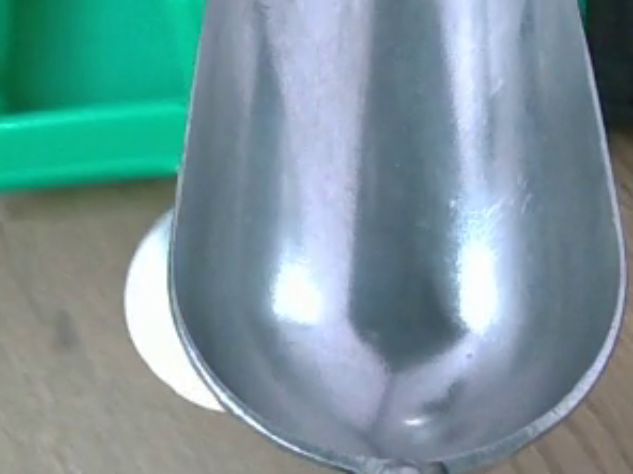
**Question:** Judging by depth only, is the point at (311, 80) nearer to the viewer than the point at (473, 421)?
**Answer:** no

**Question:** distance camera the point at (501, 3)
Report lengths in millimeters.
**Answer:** 130 millimetres

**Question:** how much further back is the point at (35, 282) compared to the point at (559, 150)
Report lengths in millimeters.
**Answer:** 226 millimetres

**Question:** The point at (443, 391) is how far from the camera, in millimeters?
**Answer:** 106 millimetres

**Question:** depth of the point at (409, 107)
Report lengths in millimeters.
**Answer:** 125 millimetres

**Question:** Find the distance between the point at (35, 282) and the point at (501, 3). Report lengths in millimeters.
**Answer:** 261 millimetres

